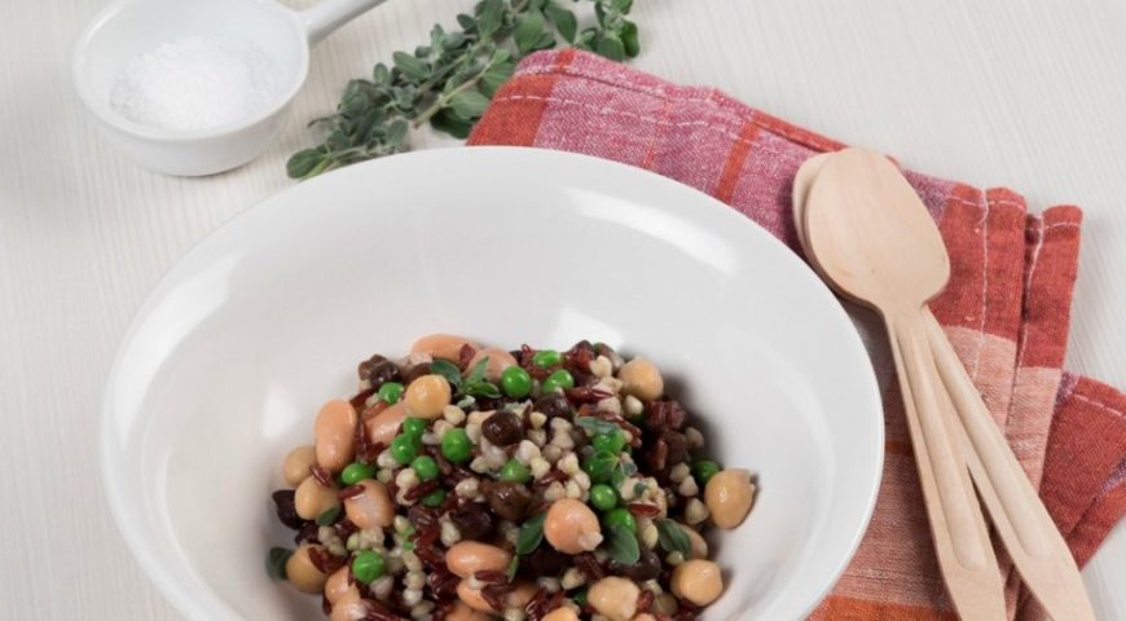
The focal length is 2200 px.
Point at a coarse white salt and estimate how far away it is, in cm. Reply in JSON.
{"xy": [197, 83], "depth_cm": 56.6}
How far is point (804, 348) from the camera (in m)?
0.473
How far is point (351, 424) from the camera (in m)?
0.477
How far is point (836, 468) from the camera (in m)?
0.453
